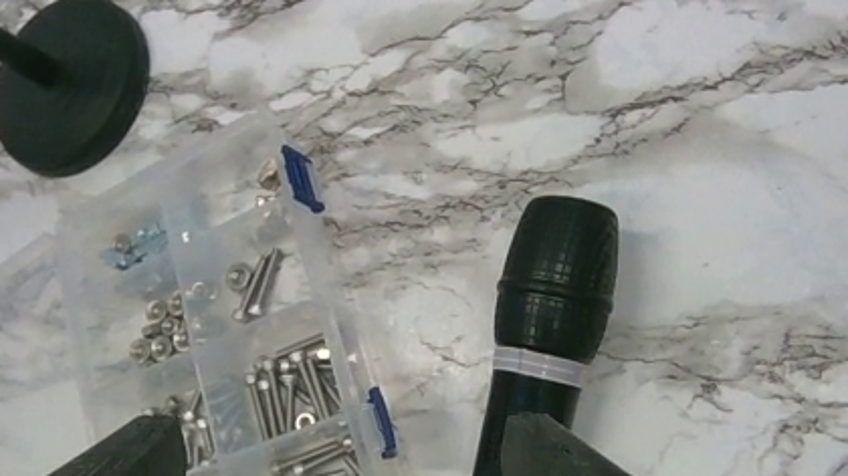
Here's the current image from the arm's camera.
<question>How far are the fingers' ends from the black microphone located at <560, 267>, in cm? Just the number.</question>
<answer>17.1</answer>
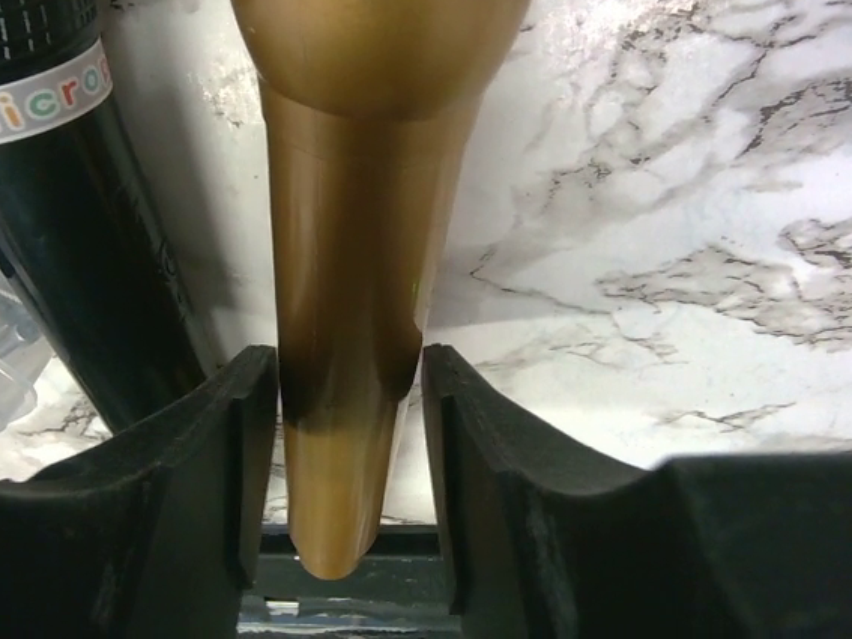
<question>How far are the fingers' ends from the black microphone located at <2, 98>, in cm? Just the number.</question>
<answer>9.2</answer>
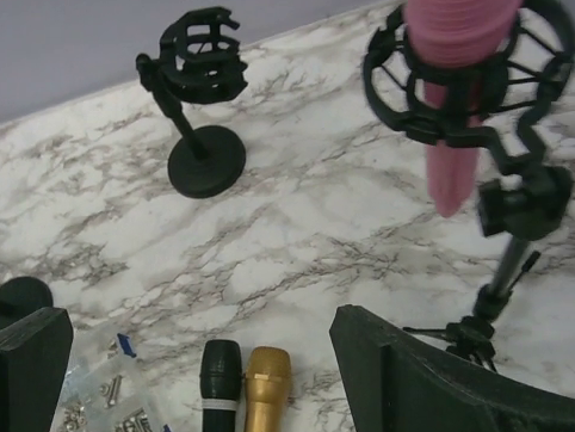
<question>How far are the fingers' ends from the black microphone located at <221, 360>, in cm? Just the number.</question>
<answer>34.1</answer>
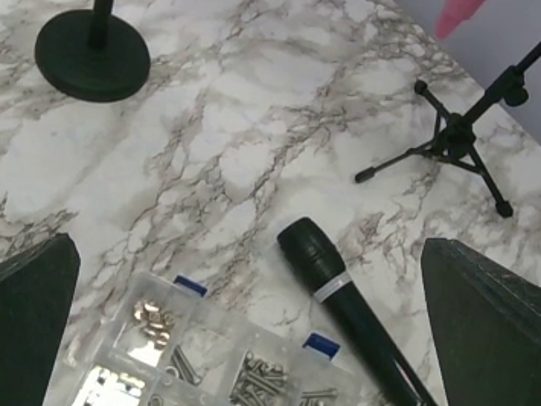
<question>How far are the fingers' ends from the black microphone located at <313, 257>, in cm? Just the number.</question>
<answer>37.5</answer>
